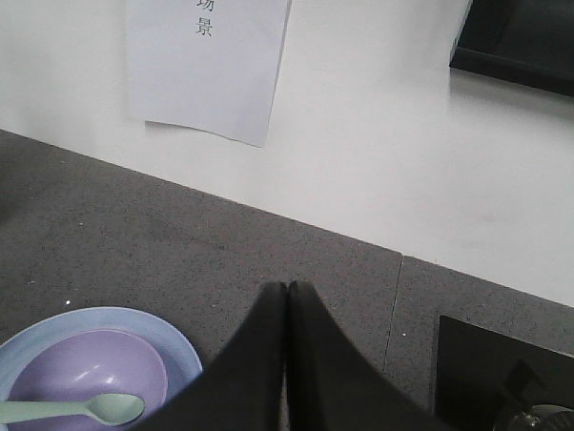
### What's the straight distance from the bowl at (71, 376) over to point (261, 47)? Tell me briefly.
About 0.439 m.

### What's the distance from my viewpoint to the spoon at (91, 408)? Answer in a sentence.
That's 0.443 m.

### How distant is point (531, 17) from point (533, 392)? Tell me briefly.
0.412 m or so.

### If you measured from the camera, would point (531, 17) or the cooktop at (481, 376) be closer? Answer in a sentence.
Point (531, 17) is closer.

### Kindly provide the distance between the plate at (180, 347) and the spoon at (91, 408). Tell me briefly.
Close to 0.104 m.

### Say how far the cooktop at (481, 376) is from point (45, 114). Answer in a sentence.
That's roughly 0.762 m.

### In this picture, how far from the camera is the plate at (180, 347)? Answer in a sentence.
It's about 0.517 m away.

